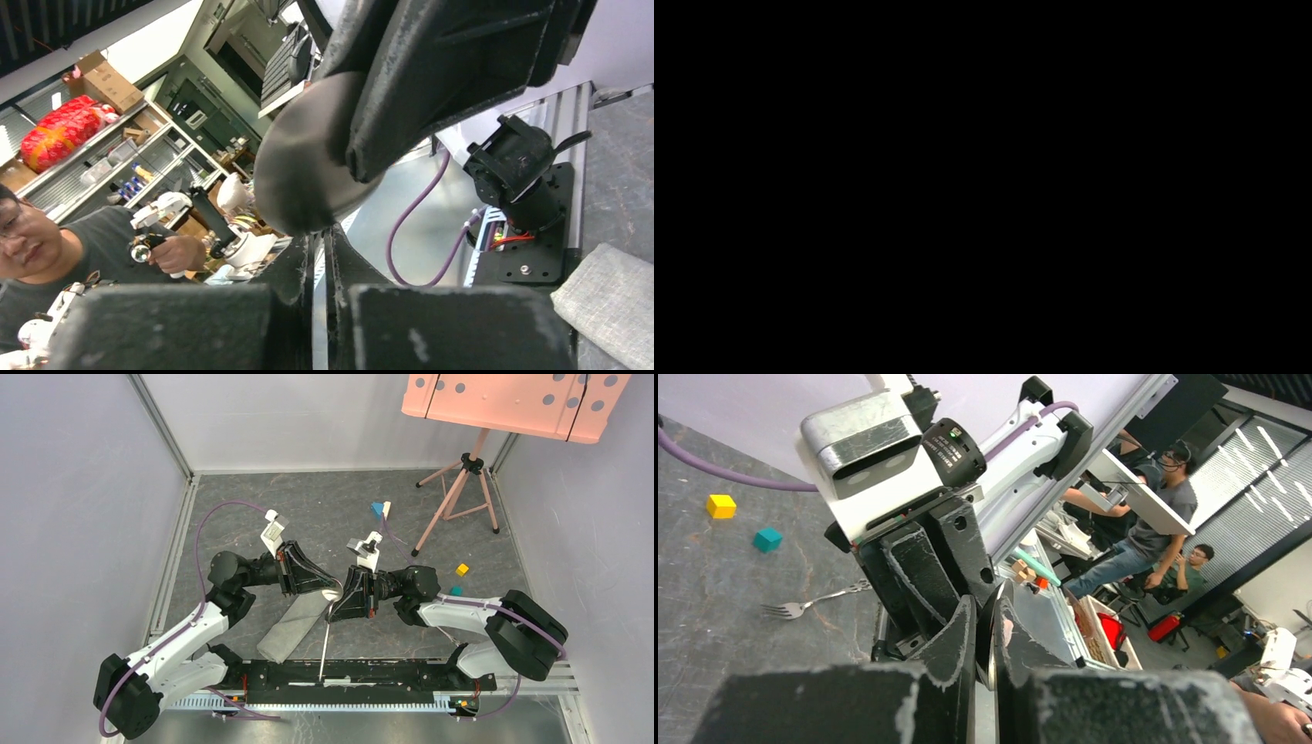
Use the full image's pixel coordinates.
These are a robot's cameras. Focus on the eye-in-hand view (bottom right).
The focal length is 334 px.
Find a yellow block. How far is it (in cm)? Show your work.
Position in the image: (721, 505)
Edge pixels: (721, 494), (721, 519)
Size in pixels = 519 - 494 = 25 px
Physical size ≈ 3.7 cm
Depth = focal length * physical size / size in pixels = 334 * 3.7 / 25 = 49.4 cm
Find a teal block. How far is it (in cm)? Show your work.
Position in the image: (768, 538)
Edge pixels: (762, 551), (773, 528)
Size in pixels = sqrt((773 - 762)^2 + (551 - 528)^2) = 25 px
Physical size ≈ 3.9 cm
Depth = focal length * physical size / size in pixels = 334 * 3.9 / 25 = 52.1 cm
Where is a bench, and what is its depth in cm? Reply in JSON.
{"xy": [704, 605], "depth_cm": 39.8}
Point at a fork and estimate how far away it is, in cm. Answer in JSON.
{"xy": [808, 603], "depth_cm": 48.8}
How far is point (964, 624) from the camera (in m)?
0.106
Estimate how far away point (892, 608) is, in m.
0.191
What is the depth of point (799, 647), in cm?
43.4
